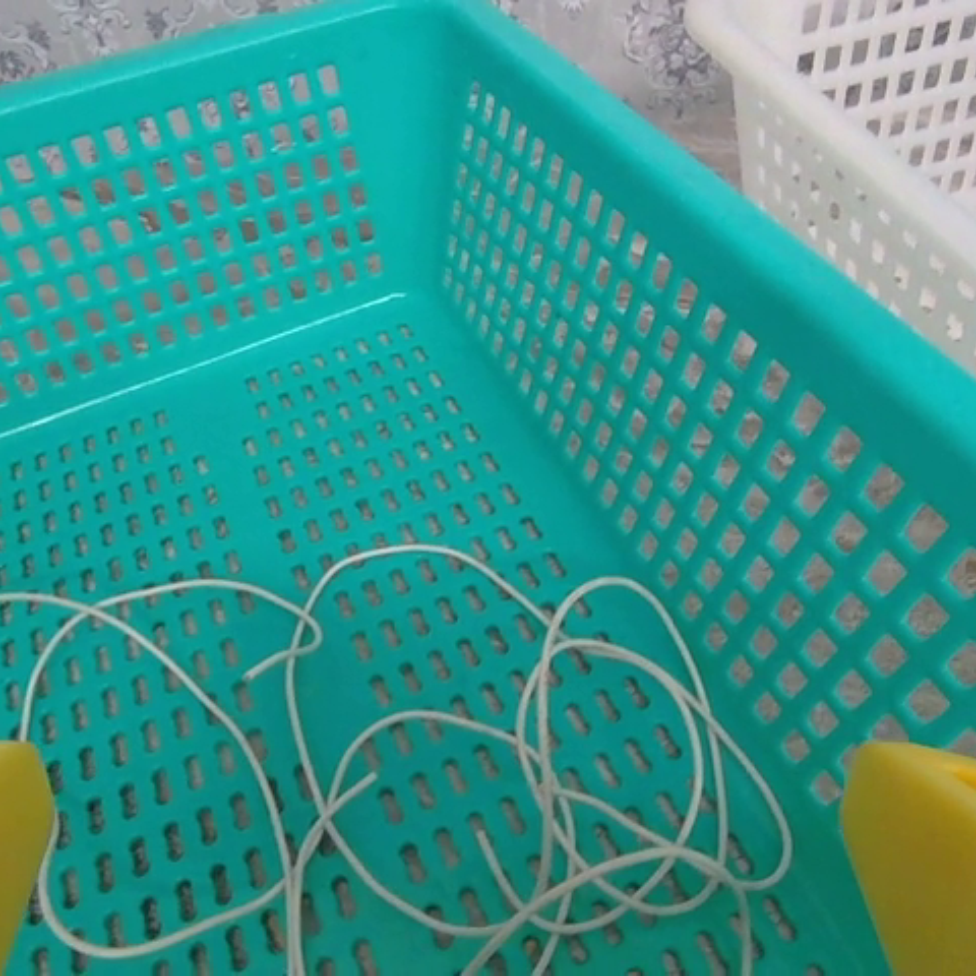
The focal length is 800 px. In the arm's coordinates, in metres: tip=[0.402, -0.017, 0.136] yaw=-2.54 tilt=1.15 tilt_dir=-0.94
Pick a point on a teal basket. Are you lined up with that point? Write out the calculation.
Teal basket: at (584, 306)
Where the gripper would land if lowered straight down: (483, 962)
Error right in the picture ≈ 0.038 m
Error up in the picture ≈ 0.152 m
Picture right, in the arm's axes = (cos(yaw), sin(yaw)) = (cos(-2.54), sin(-2.54)) = (-0.824, -0.566)
Picture up, in the arm's axes = (-sin(yaw), cos(yaw)) = (0.566, -0.824)
Move = error right · picture right + error up · picture up = 0.038 · (-0.824, -0.566) + 0.152 · (0.566, -0.824) = (0.055, -0.147) m
New position = tip + move = (0.402, -0.017) + (0.055, -0.147) = (0.457, -0.164) m
Length of the move = √(0.055² + (-0.147)²) = 0.157 m
Lined up (within 0.02 m)? 0.157 ≥ 0.02, so no
